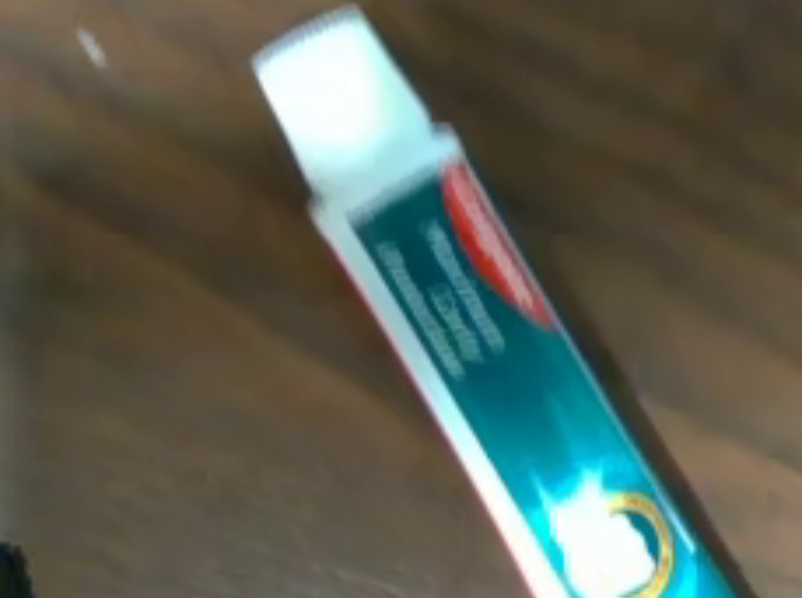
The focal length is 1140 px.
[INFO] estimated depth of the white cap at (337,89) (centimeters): 14
